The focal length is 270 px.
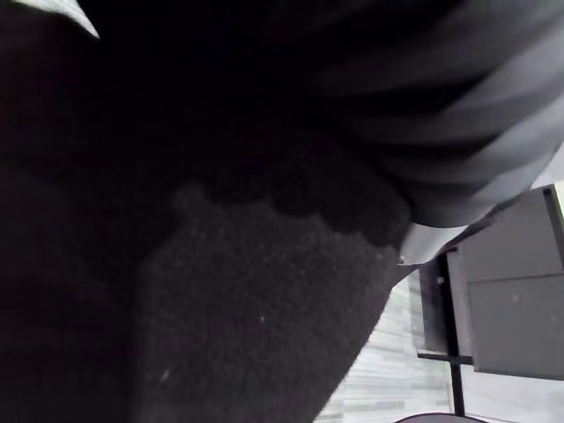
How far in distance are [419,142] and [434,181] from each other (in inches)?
0.60

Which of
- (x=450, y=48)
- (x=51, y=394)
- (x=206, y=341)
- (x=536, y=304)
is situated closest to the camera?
(x=450, y=48)

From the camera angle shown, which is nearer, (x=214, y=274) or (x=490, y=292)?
(x=214, y=274)

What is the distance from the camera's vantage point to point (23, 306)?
0.062 metres

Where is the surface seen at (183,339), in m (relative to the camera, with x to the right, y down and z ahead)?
(-0.040, 0.046, 0.102)

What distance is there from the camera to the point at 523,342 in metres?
1.017

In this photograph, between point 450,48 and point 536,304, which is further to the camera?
point 536,304

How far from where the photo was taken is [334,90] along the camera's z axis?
0.070m

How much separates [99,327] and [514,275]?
1.446m

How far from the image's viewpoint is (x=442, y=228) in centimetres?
10.0

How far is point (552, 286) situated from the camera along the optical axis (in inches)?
39.71

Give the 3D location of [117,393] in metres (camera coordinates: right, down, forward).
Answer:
(-0.057, 0.058, 0.089)

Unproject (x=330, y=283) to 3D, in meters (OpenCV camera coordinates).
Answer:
(0.015, 0.023, 0.098)

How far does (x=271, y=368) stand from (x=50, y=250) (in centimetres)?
8.9

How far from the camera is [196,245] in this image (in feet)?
0.367

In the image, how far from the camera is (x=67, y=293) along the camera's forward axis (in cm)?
9.3

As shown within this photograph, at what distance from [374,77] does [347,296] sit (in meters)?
0.074

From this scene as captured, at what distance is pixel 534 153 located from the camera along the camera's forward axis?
0.240 ft

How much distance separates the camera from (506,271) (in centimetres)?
113.9

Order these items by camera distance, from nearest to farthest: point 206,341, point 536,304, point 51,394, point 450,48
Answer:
point 450,48, point 51,394, point 206,341, point 536,304

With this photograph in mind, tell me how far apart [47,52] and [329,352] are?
0.393 ft

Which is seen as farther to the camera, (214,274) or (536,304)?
(536,304)

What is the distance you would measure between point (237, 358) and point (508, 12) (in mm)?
124
